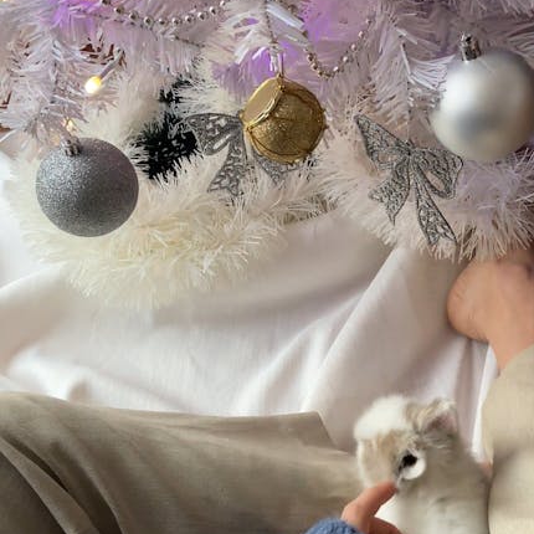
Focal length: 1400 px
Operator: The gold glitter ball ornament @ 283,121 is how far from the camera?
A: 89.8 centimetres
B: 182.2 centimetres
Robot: A
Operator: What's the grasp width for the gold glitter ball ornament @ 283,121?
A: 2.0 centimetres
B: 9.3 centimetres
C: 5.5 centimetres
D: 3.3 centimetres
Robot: C
